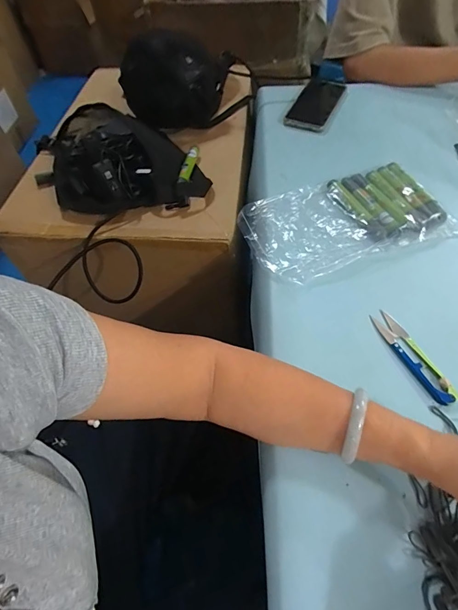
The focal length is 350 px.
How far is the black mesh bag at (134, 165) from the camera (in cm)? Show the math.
Opposite edges: (36, 182), (211, 182)
True span ≈ 31.1 cm
Span in pixels = 211 - 36 = 175 px
Distance = focal length * true span / span in pixels = 350 * 31.1 / 175 = 62.2 cm
